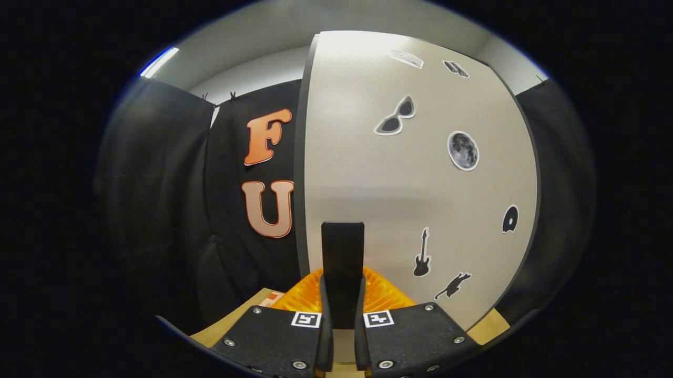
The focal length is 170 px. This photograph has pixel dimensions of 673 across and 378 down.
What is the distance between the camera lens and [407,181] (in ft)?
0.50

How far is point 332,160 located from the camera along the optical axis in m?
0.16

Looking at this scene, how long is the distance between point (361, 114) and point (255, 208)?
0.72 meters

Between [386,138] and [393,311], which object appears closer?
[393,311]

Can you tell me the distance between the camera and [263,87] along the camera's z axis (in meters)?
0.79

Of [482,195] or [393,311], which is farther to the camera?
[482,195]

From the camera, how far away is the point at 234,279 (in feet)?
2.39

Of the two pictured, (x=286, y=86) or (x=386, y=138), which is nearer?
(x=386, y=138)

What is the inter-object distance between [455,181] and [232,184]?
910 mm

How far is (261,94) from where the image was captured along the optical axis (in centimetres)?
78.6

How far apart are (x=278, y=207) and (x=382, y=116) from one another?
0.64 m

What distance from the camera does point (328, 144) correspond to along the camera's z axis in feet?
0.53

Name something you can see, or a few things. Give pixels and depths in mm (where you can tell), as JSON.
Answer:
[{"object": "moon", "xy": [463, 150], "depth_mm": 143}, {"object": "shoe cabinet door", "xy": [420, 178], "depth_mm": 152}, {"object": "guitar", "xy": [421, 255], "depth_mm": 155}, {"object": "dark upright handle", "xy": [342, 262]}]

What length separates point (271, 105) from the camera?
760mm

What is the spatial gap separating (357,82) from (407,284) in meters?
0.27

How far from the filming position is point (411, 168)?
0.501 ft

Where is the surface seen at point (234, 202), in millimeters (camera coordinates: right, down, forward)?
(-535, 40, 749)

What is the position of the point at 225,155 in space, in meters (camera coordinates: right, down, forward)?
(-0.637, -0.259, 0.773)
